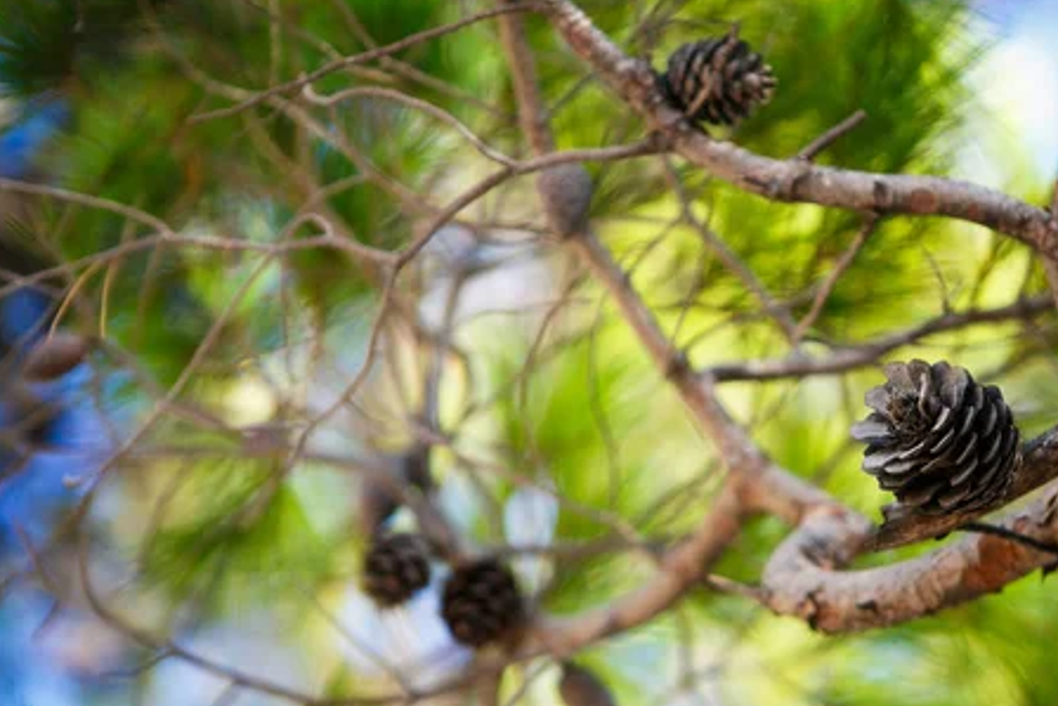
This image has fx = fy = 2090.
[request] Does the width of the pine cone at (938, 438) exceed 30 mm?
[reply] Yes.
